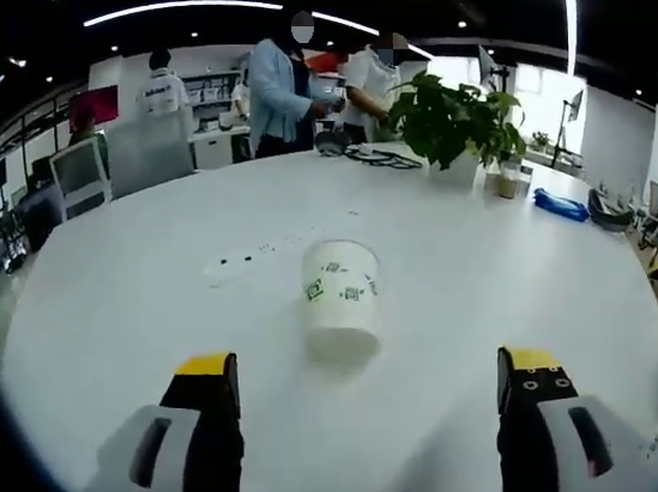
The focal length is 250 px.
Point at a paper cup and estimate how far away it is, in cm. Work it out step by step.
Pixel: (339, 271)
Endpoints: (306, 302), (377, 301)
Apparent size = sqrt((377 - 306)^2 + (302 - 301)^2) = 71 px
Real size ≈ 5.1 cm
Depth = focal length * real size / apparent size = 250 * 5.1 / 71 = 18.0 cm
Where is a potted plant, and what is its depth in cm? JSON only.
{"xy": [451, 127], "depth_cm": 53.8}
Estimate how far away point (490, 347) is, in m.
0.193
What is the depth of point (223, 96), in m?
3.724
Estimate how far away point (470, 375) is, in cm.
17.0
